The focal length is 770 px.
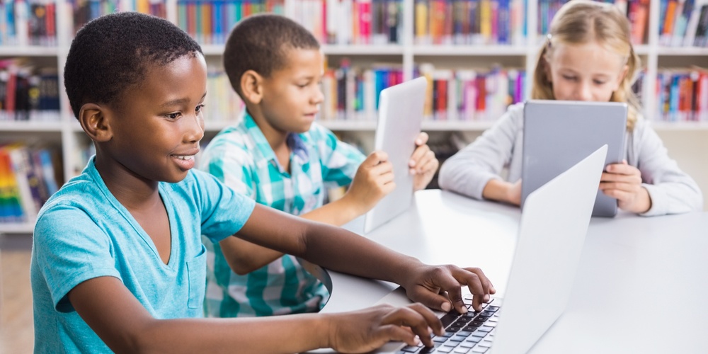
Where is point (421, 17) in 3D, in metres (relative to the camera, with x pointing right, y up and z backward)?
(0.30, 0.70, -3.34)

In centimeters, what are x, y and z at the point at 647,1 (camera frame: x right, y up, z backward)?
(126, 75, -329)

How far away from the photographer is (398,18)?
3342 millimetres

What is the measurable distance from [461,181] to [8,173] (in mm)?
2475

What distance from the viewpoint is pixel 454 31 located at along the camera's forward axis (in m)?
3.36

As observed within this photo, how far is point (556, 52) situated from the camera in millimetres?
1804

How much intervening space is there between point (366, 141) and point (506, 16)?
0.88 m

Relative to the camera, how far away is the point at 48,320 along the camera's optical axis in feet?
3.39

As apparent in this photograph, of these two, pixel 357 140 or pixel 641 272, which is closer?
pixel 641 272

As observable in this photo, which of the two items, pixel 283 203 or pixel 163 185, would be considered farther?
pixel 283 203

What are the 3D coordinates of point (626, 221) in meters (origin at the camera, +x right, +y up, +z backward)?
(0.54, -0.09, -1.52)

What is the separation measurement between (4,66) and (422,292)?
3004 mm

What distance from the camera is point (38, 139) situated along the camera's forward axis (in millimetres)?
3736

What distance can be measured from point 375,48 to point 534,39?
2.27 ft

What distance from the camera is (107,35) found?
1.03 m

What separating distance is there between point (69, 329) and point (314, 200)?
0.79 metres

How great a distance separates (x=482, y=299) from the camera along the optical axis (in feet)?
3.34

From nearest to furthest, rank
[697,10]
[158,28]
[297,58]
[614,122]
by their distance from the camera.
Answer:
1. [158,28]
2. [614,122]
3. [297,58]
4. [697,10]

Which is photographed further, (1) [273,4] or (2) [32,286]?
(1) [273,4]

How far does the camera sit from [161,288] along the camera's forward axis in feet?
3.56

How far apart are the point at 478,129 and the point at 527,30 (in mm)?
490

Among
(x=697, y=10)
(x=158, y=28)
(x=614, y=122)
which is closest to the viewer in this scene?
(x=158, y=28)

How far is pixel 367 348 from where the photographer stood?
0.86 meters
